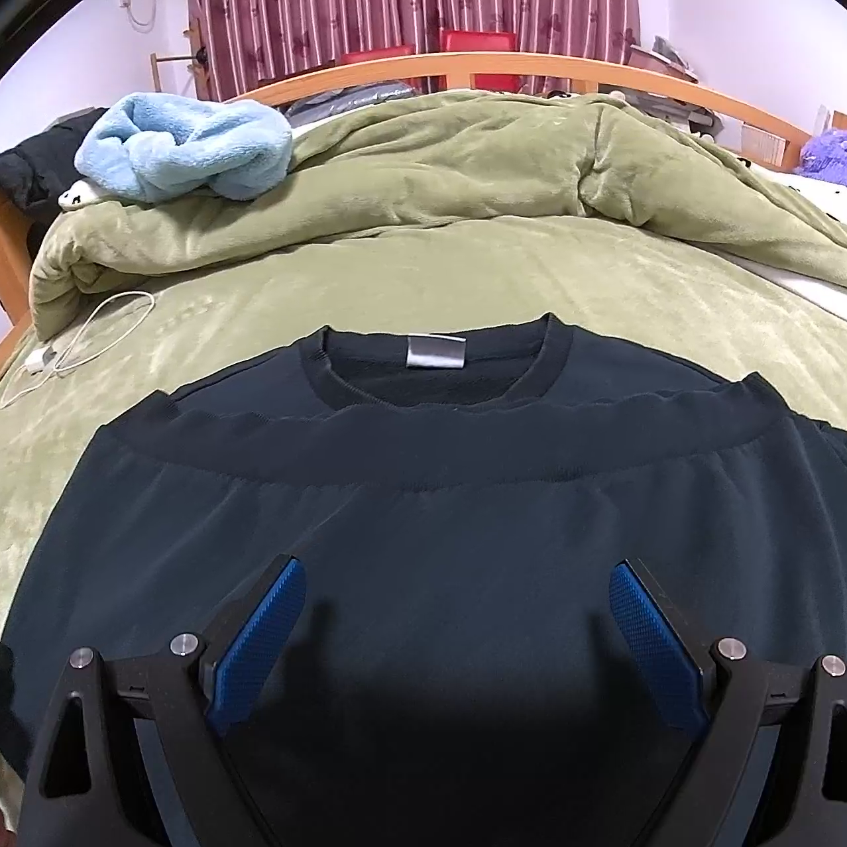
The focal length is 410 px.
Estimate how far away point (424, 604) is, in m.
0.15
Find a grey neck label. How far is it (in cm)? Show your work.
Position in the image: (435, 351)
Endpoints: (407, 350), (465, 354)
Span in the image = √((465 − 407)² + (354 − 350)²) = 58 px
Physical span ≈ 3.8 cm
Distance = focal length × physical span / span in the image = 410 × 3.8 / 58 = 26.9 cm
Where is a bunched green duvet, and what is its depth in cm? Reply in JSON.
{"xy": [450, 179], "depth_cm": 42.0}
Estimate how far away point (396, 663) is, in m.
0.13
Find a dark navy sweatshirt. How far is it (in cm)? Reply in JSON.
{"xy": [450, 504], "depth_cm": 18.3}
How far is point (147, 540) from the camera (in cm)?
17.5
